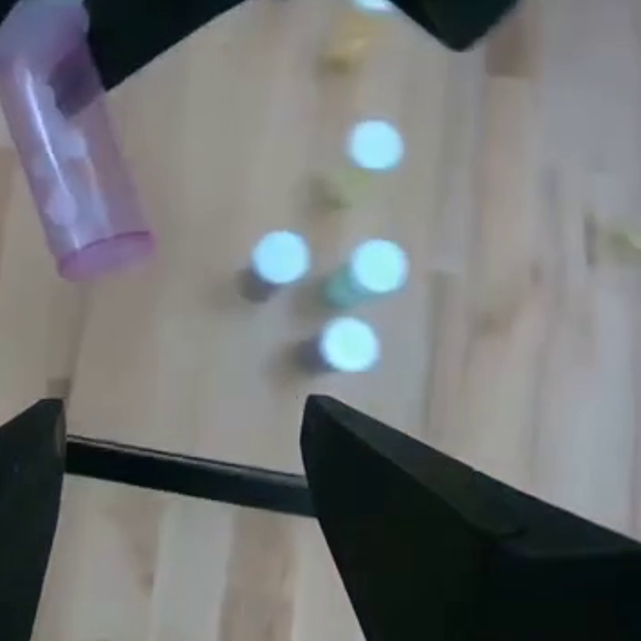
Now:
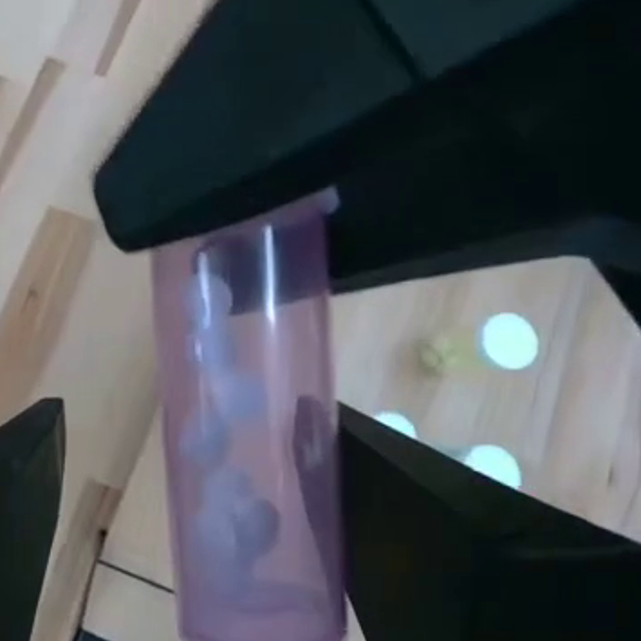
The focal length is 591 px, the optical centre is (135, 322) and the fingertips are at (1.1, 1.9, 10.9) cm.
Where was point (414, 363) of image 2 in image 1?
[317, 198]
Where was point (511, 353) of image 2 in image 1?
[379, 154]
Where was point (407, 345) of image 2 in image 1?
[306, 183]
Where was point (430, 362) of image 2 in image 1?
[333, 195]
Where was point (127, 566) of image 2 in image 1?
[85, 434]
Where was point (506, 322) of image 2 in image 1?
[371, 131]
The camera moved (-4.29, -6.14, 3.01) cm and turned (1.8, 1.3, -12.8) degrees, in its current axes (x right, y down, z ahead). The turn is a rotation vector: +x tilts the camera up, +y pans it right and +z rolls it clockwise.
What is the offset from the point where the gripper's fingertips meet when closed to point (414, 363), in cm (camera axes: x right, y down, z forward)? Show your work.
Same point in image 1: (317, 198)
Lens distortion: small
Corrected for the turn = (317, 198) rotated by (-1.8, -1.3, 12.8) degrees = (322, 259)
Shift in y = 259 − 363 = -104 px
Pixels from centre = 259 − 322 = -63 px
Depth = (focal length × move down − pixels from centre × move ahead) / shift = (591 × (-6.14) − (-63) × 3.01) / (-104) = (-3628.74 − (-189.63)) / (-104) = -3439.11 / (-104) = 33.1 cm
Right of the camera = (x − centre x) × depth / focal length = (414 − 135) × 33.1 / 591 = 15.6 cm
Down from the camera = (y − centre y) × depth / focal length = (363 − 322) × 33.1 / 591 = 2.3 cm
From the fingertips = (right, down, depth) − fingertips = (15.6, 2.3, 33.1) − (1.1, 1.9, 10.9) = (14.5, 0.4, 22.2) cm
Between the fingers? no
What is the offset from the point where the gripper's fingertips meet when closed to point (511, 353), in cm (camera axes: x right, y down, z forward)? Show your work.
Same point in image 1: (379, 154)
Lens distortion: small
Corrected for the turn = (379, 154) rotated by (-1.8, -1.3, 12.8) degrees = (390, 231)
Shift in y = 231 − 353 = -122 px
Pixels from centre = 231 − 322 = -91 px
Depth = (focal length × move down − pixels from centre × move ahead) / shift = (591 × (-6.14) − (-91) × 3.01) / (-122) = (-3628.74 − (-273.91)) / (-122) = -3354.83 / (-122) = 27.5 cm
Right of the camera ≈ 17.7 cm
Down from the camera ≈ 1.5 cm
From the fingertips = (right, down, depth) − fingertips = (17.7, 1.5, 27.5) − (1.1, 1.9, 10.9) = (16.6, -0.4, 16.6) cm
Between the fingers? no
